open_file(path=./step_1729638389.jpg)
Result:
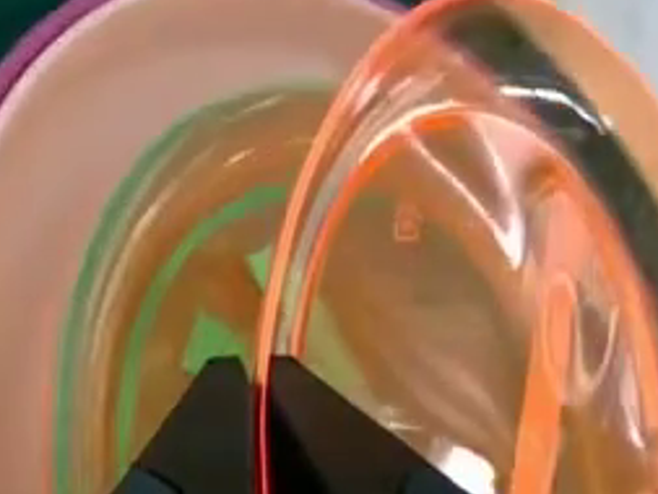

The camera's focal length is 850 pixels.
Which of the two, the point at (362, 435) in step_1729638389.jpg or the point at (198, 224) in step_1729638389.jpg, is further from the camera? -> The point at (198, 224) in step_1729638389.jpg
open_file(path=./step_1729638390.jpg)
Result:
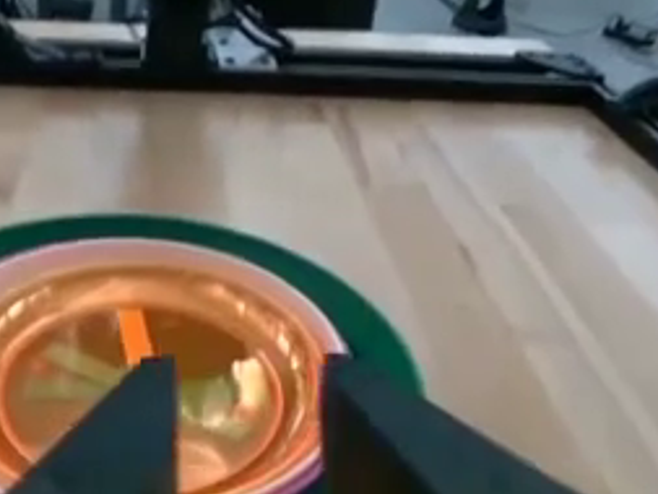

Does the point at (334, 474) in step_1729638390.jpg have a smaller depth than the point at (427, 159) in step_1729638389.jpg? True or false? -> True
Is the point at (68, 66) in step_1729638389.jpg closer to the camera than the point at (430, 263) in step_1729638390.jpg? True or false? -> True
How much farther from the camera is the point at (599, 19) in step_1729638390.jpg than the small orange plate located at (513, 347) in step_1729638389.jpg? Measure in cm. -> 371.9 cm
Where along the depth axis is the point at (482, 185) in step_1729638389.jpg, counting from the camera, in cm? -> 16.7 cm
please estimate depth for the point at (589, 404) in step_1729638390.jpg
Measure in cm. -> 42.8 cm
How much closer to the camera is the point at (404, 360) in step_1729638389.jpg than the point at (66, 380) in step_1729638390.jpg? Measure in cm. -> 19.9 cm
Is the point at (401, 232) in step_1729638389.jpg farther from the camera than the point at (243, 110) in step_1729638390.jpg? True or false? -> False
